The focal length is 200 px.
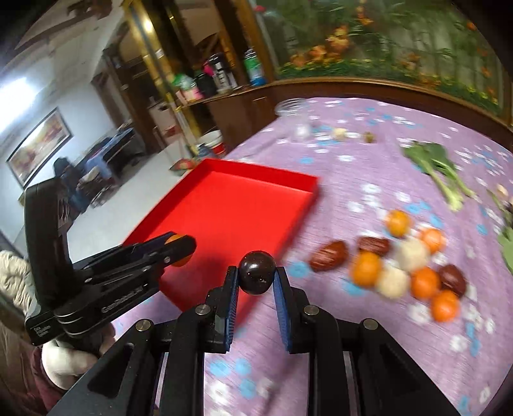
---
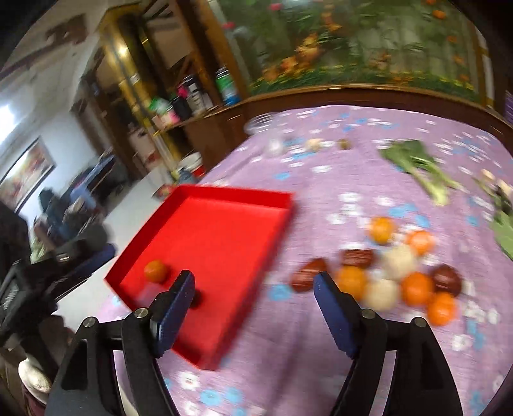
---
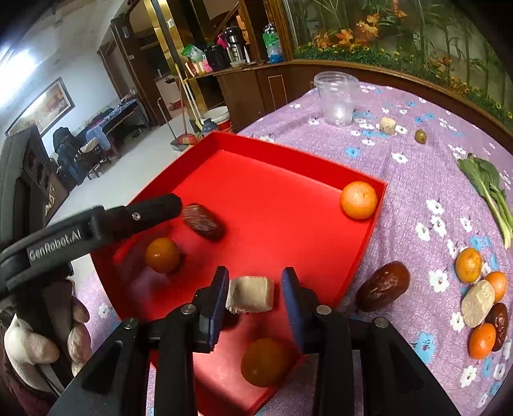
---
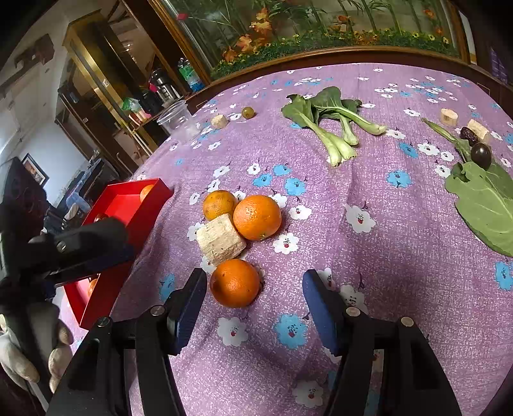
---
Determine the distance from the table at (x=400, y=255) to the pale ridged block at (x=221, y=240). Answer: Around 0.127 m, point to point.
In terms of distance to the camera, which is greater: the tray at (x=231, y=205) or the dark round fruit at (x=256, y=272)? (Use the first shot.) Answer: The tray is more distant.
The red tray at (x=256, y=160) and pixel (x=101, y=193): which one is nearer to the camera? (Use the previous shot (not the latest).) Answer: I'd say the red tray at (x=256, y=160).
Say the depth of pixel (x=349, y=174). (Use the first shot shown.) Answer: The camera is 0.290 m from pixel (x=349, y=174).
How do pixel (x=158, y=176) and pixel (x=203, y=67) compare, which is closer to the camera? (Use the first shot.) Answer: Pretty sure it's pixel (x=203, y=67).
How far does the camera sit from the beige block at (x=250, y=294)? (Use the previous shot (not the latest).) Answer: Approximately 0.125 m.
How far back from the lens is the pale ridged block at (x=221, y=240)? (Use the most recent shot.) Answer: Depth: 0.141 m.
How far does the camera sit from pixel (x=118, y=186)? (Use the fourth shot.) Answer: Roughly 0.332 m.
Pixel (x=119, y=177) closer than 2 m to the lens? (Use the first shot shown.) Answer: No.
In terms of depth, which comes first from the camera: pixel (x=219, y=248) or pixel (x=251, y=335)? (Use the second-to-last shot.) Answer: Pixel (x=251, y=335) is nearer.
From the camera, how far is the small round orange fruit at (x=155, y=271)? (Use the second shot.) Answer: The small round orange fruit at (x=155, y=271) sits about 0.239 m away.
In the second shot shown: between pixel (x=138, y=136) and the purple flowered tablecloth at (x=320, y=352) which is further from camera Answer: Pixel (x=138, y=136) is further.
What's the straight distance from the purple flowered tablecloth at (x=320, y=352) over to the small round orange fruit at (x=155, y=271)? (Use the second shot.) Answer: Approximately 0.223 m.
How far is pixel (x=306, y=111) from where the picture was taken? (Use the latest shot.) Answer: Approximately 0.227 m.
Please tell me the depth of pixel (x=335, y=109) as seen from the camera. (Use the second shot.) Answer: I'd estimate 0.518 m.
